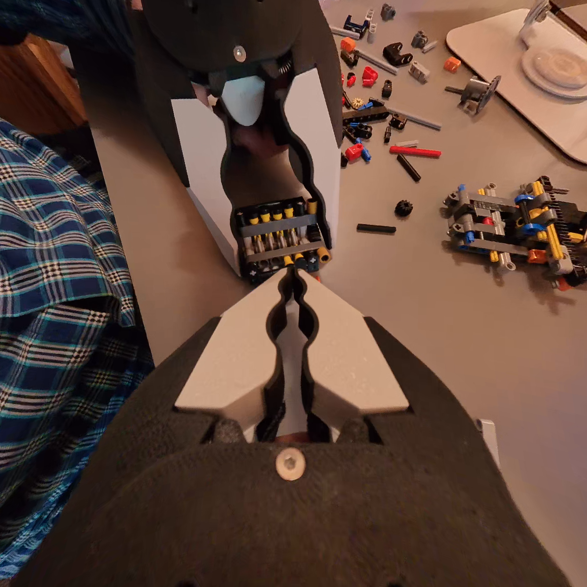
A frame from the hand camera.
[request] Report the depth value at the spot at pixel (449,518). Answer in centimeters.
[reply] About 4.3 cm.
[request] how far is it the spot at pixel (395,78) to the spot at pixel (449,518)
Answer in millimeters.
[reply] About 361 mm.
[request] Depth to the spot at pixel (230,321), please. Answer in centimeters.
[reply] About 9.2 cm.
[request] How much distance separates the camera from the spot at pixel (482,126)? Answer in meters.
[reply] About 0.250 m.
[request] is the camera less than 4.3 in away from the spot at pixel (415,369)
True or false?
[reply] True.
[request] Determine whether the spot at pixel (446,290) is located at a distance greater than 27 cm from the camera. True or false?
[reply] False.
